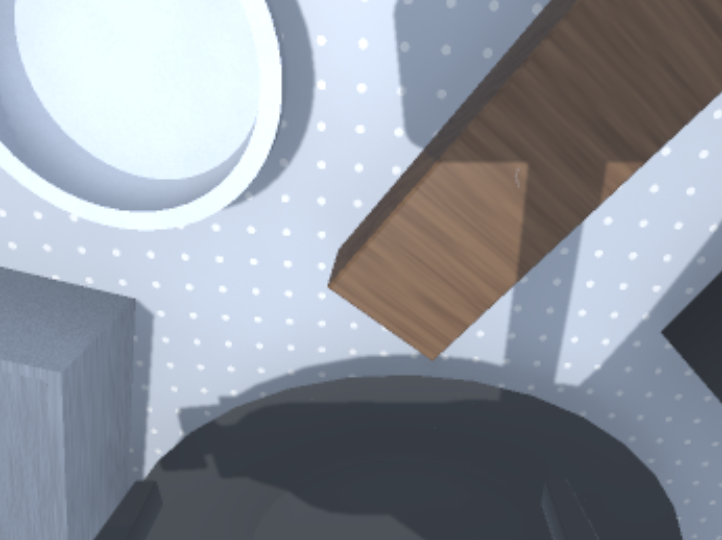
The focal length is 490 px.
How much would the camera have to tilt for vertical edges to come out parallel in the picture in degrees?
roughly 64 degrees
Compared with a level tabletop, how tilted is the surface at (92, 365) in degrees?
roughly 90 degrees
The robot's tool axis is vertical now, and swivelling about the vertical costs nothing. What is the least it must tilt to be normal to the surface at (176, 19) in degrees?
roughly 0 degrees
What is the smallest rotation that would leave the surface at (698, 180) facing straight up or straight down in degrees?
roughly 0 degrees
